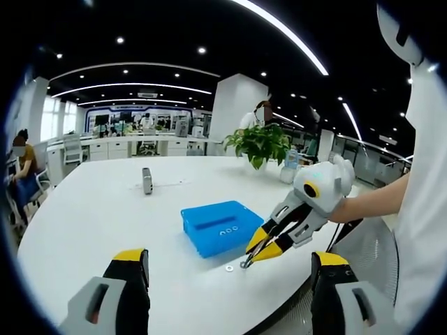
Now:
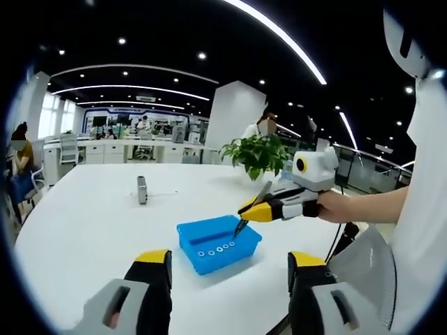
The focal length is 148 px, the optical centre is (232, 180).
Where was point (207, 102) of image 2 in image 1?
[210, 96]
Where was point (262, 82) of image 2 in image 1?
[263, 74]
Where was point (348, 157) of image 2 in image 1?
[352, 148]
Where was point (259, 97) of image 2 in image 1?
[261, 89]
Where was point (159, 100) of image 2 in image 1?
[161, 96]
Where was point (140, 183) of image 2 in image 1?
[144, 175]
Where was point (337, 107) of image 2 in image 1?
[340, 98]
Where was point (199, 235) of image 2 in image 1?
[203, 220]
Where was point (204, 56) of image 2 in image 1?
[204, 51]
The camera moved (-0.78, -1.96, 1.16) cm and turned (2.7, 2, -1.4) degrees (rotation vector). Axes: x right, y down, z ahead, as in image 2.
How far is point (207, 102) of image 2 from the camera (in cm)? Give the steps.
Match in image 1: (210, 96)
Lens distortion: too large to triangulate
Estimated depth ≈ 483.6 cm
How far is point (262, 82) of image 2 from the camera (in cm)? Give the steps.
Match in image 1: (263, 74)
Lens distortion: too large to triangulate
Estimated depth ≈ 278.1 cm
